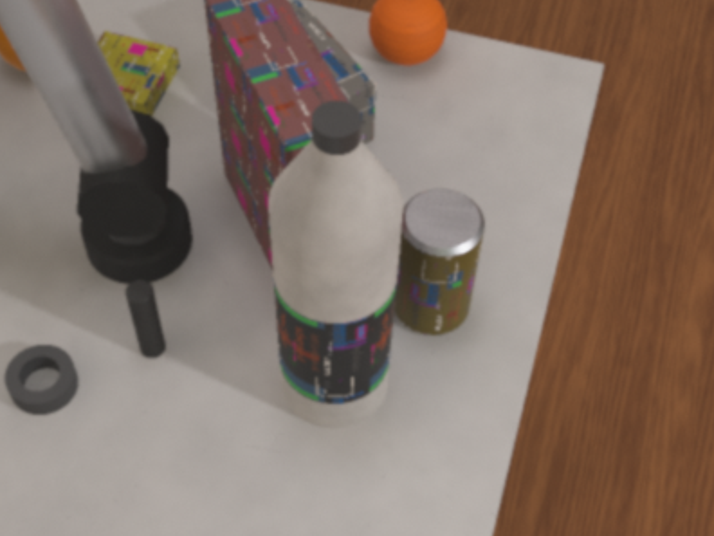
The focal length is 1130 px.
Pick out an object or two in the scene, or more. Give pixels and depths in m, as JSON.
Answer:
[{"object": "can", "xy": [437, 260], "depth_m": 0.864}, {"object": "cylinder", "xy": [145, 318], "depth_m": 0.888}, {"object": "bottle", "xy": [334, 271], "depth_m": 0.727}]

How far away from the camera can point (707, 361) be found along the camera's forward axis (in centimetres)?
193.9

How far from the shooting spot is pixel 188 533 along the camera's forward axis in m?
0.849

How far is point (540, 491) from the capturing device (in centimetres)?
179.0

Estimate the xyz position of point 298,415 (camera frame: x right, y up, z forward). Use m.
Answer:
(-0.047, -0.119, 0.908)

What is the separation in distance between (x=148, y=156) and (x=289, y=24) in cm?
15.5

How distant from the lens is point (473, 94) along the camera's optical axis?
3.680 feet

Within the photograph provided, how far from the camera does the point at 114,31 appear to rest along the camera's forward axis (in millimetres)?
1162

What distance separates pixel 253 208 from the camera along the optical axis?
38.52 inches

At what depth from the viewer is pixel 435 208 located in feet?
2.888

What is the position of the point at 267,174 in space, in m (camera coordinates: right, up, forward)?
(-0.069, 0.073, 0.879)

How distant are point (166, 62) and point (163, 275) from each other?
0.241m

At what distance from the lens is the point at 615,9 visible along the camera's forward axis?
2.454 meters
